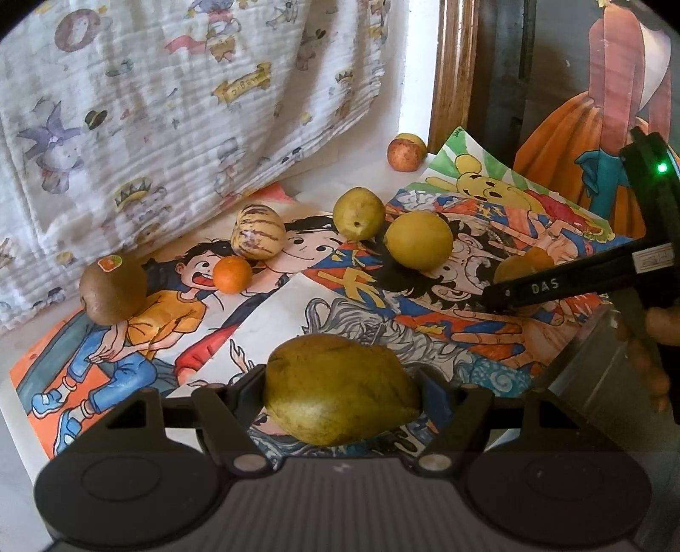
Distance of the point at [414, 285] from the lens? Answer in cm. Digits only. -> 27.6
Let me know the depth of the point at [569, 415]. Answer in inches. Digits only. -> 2.7
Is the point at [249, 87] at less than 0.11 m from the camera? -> No
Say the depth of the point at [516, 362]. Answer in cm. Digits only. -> 21.0
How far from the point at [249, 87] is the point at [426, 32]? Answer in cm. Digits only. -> 45.2
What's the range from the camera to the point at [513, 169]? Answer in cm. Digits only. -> 69.6
